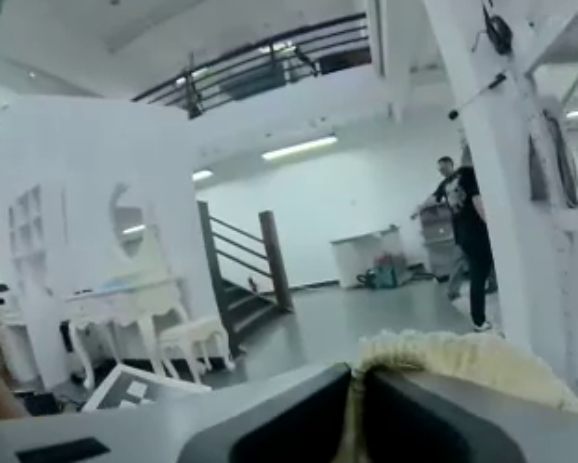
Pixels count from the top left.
Prompt: Is it the case that the surface at (171, 147) lies farther from the camera than the surface at (292, 264)?
A) No B) Yes
Response: A

Prompt: From this vantage point, how far off is the surface at (419, 56)?
A) 1.0 metres B) 2.6 metres C) 0.6 metres D) 1.6 metres
Response: B

Prompt: How far into the scene is the surface at (445, 92), counting from the camera?
A) 3.4 metres B) 5.5 metres
Response: A

Prompt: Range to the surface at (331, 235)?
A) 7.9 metres B) 2.6 metres C) 4.5 metres
Response: C

Prompt: How far is the surface at (413, 166) from me, looking through this camera?
A) 6.8 metres B) 11.4 metres C) 4.0 metres
Response: C

Prompt: Checking: how far is the surface at (311, 330) from my camera right now?
A) 2.5 metres B) 5.6 metres
Response: A

